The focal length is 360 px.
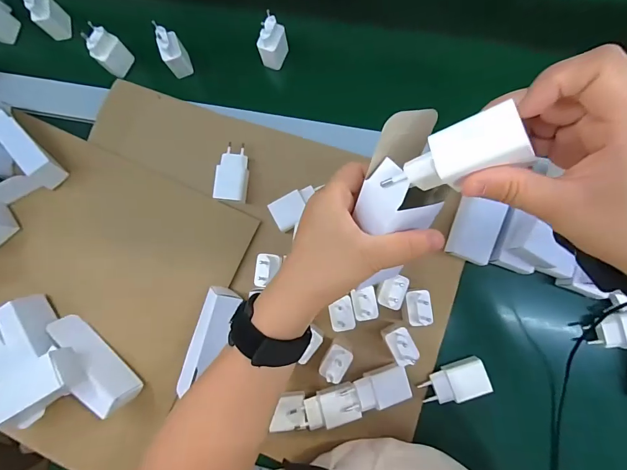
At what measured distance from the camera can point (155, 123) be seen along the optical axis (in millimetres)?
482

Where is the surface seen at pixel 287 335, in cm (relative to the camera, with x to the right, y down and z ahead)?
(-1.8, 6.9, 24.6)

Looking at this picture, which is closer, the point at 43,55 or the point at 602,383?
the point at 602,383

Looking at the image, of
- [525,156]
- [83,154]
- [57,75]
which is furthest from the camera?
[57,75]

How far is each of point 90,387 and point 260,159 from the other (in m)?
0.341

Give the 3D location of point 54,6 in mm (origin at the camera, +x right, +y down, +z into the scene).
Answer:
(-370, -326, 515)

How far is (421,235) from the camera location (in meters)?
0.229

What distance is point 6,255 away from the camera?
0.488 metres

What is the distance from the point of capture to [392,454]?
36.8cm

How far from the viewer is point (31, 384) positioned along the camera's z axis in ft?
1.408

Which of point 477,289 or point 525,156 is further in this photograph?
point 477,289

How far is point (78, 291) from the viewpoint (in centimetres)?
49.1

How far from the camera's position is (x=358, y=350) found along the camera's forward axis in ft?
1.492

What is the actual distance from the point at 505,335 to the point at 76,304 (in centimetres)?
62.7

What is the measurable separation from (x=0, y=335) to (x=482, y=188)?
0.548m

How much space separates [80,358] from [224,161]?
291mm

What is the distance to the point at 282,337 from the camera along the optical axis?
245 mm

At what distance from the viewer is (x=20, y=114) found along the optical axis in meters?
0.520

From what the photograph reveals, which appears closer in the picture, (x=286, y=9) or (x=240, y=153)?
(x=240, y=153)

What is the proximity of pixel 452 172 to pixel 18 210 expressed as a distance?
22.10 inches

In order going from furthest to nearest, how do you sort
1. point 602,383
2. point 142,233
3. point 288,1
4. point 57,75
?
point 288,1
point 57,75
point 142,233
point 602,383

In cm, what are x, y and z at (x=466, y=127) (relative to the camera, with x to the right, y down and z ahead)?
(7.9, -5.6, 18.6)

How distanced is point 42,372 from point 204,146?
34.3cm
